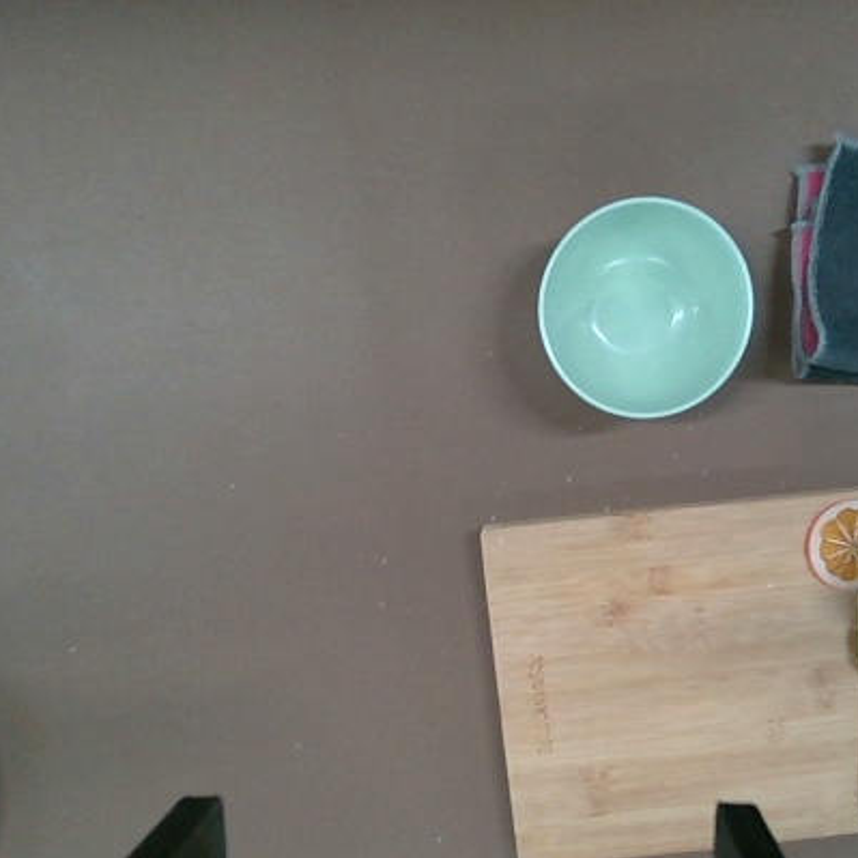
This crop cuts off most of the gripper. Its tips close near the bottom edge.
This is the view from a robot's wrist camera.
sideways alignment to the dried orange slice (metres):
0.216 to the right
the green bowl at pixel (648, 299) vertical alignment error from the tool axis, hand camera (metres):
0.151 up
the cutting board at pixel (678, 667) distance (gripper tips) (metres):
0.393
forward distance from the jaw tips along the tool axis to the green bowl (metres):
0.354
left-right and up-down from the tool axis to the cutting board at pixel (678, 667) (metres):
0.109 to the right, 0.080 down
